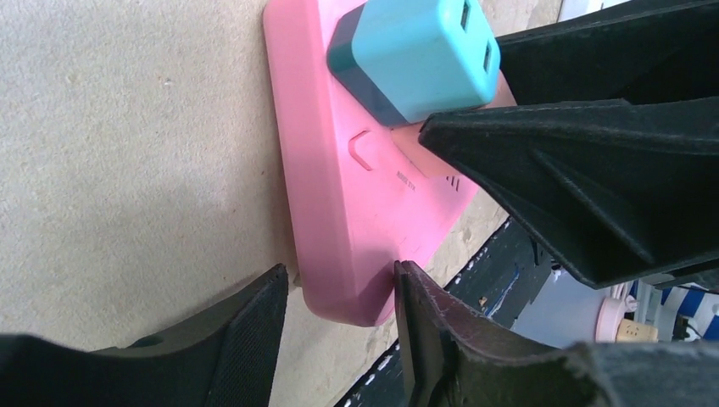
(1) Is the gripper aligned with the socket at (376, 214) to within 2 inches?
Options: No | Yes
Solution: Yes
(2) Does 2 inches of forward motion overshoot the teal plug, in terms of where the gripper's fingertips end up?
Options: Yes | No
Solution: Yes
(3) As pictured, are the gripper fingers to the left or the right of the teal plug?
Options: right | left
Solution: left
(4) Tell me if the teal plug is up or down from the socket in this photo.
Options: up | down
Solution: up
